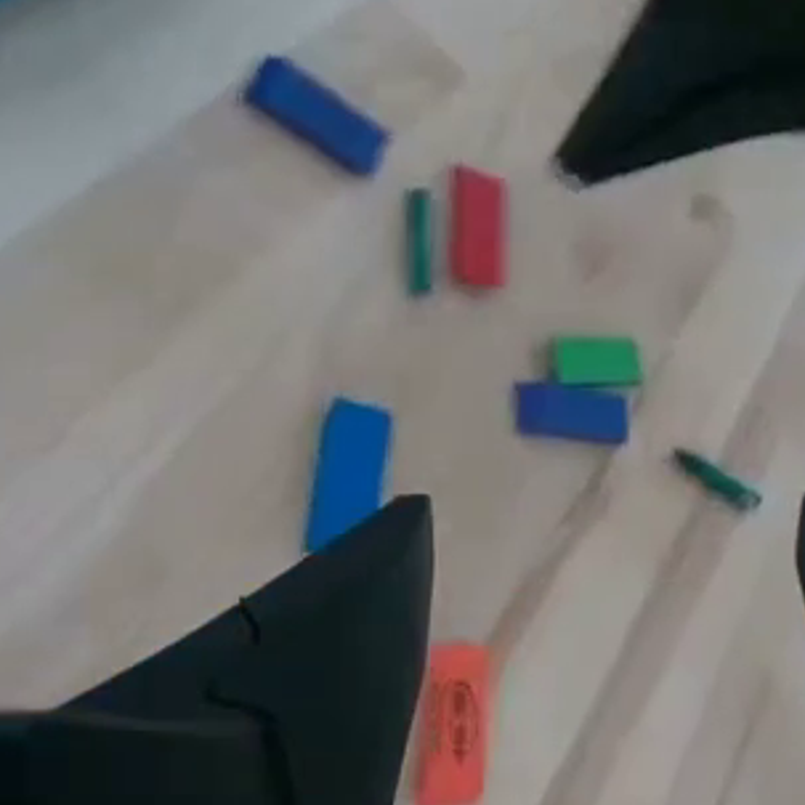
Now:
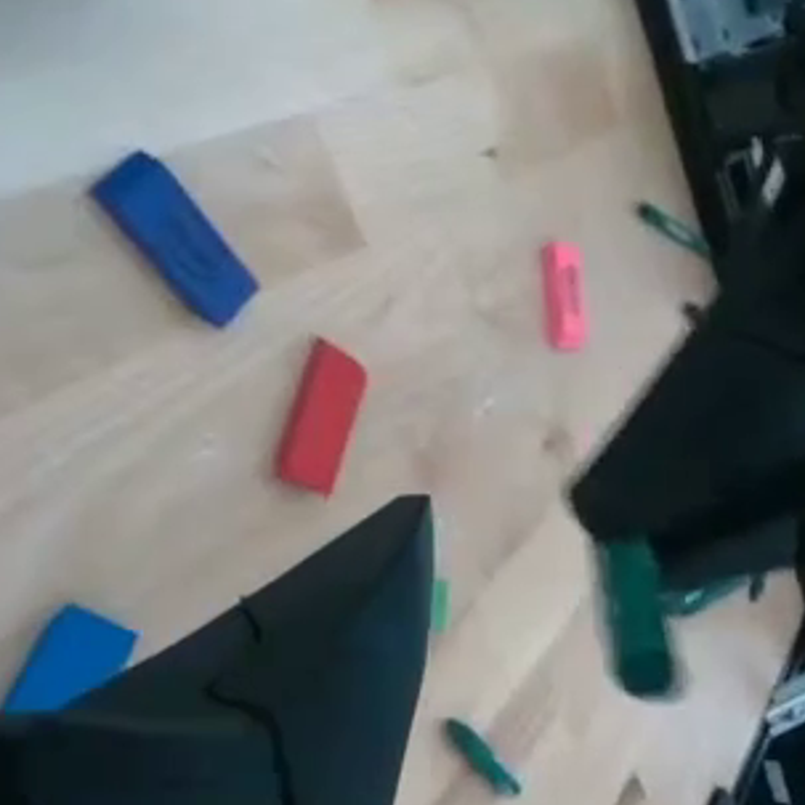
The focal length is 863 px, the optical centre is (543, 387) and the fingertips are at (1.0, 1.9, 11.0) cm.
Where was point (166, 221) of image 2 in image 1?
[309, 106]
